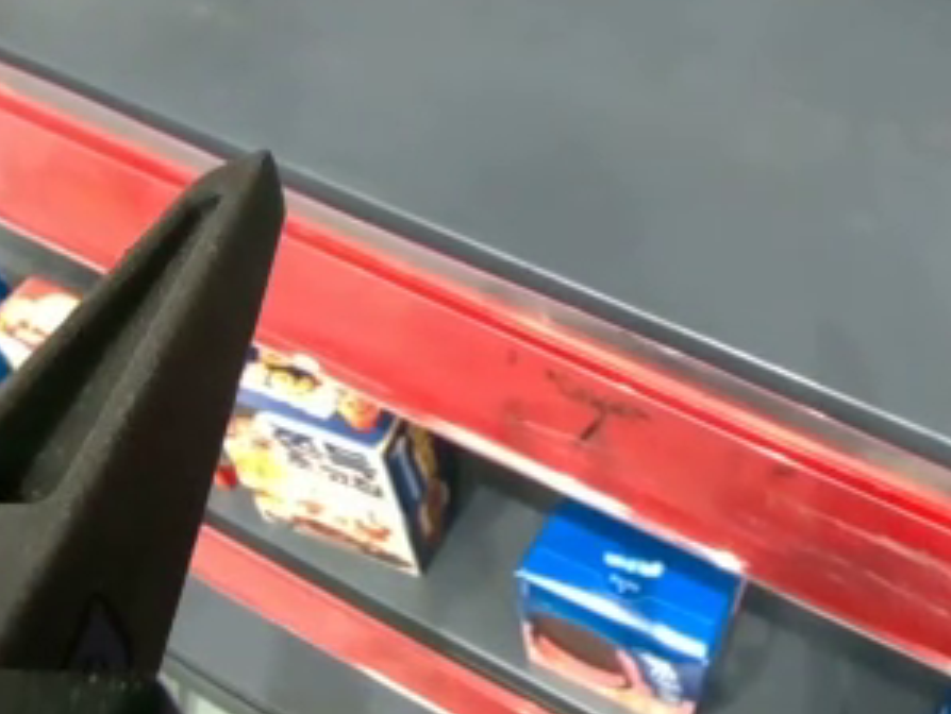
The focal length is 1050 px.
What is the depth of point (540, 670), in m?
0.558
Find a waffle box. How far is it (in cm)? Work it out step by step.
Position in the image: (630, 604)
Edges: (522, 564), (714, 658)
Apparent span = sqrt((714 - 522)**2 + (658 - 564)**2) = 214 px
Actual span ~ 9.4 cm
Depth = focal length * actual span / apparent span = 1050 * 9.4 / 214 = 46.1 cm
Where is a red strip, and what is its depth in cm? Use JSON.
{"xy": [869, 546], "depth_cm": 25.0}
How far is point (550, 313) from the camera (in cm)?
25.4
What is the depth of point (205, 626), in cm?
91.1
